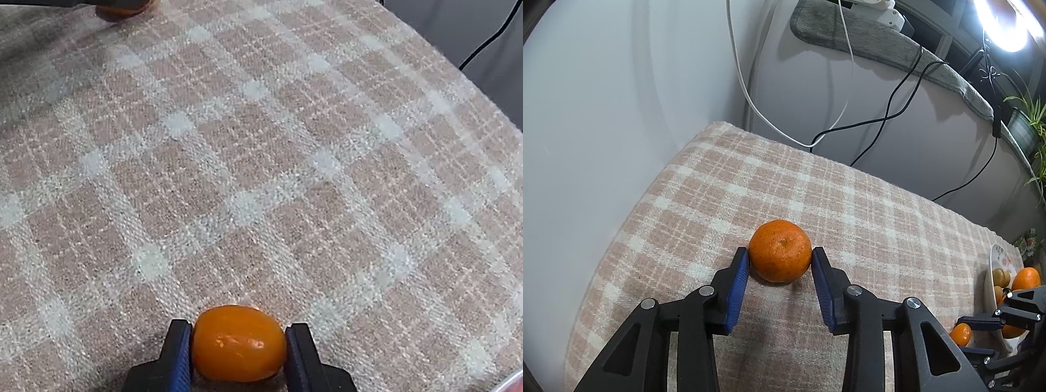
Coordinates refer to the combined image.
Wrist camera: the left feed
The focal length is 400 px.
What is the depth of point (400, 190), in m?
0.15
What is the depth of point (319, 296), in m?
0.13
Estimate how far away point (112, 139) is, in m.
0.16
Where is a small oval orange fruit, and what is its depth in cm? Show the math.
Position in the image: (238, 353)
Endpoints: (191, 341), (286, 347)
Size in the image = √((286 - 191)² + (347 - 341)²) = 95 px
True size ≈ 2.8 cm
Depth = focal length · true size / size in the image = 400 · 2.8 / 95 = 11.8 cm
